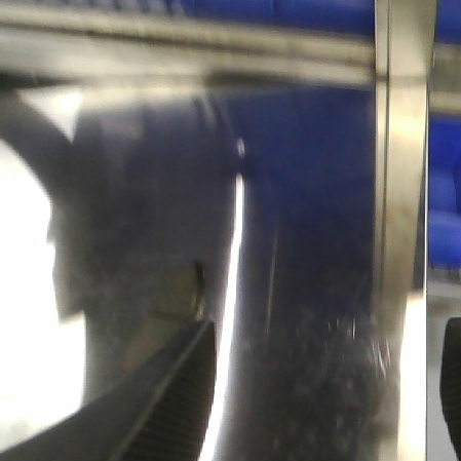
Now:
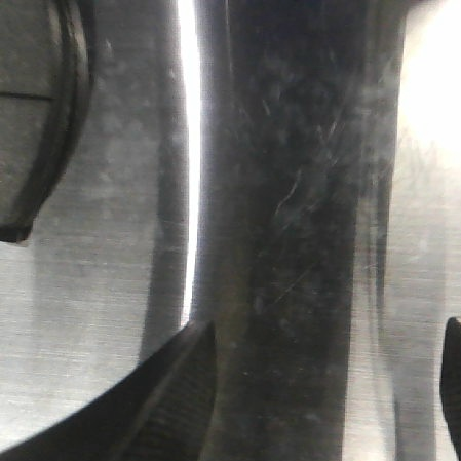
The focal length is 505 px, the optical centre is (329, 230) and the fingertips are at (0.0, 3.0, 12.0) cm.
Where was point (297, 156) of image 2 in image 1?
[311, 357]
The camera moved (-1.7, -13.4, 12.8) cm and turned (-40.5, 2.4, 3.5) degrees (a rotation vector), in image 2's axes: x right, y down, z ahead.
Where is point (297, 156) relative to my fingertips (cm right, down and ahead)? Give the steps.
Same point in image 1: (311, 357)
Lens distortion: small
Corrected for the turn = (311, 357) rotated by (40.5, -2.4, -3.5) degrees = (283, -19)
Disparity in y = -19 - 156 = -175 px
Pixels from centre = -19 - 230 = -249 px
Depth = (focal length * move down - pixels from centre * move ahead) / disparity = (505 * (-13.4) - (-249) * 12.8) / (-175) = (-6767 - (-3187.2)) / (-175) = -3579.8 / (-175) = 20.5 cm
Right of the camera = (x - centre x) * depth / focal length = (297 - 329) * 20.5 / 505 = -1.3 cm
Down from the camera = (y - centre y) * depth / focal length = (156 - 230) * 20.5 / 505 = -3.0 cm
Offset = (right, down, depth) - fingertips = (-1.3, -3.0, 20.5) - (0.0, 3.0, 12.0) = (-1.3, -6.0, 8.5) cm
Between the fingers? no
